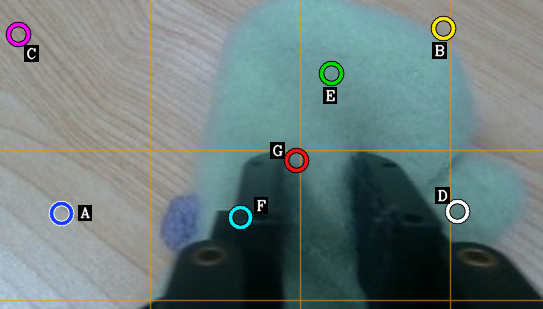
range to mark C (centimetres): 14.2
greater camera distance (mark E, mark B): mark B
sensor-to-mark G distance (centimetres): 9.3
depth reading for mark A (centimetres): 11.8
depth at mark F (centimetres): 7.1
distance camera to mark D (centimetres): 9.6
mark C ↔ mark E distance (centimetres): 11.0
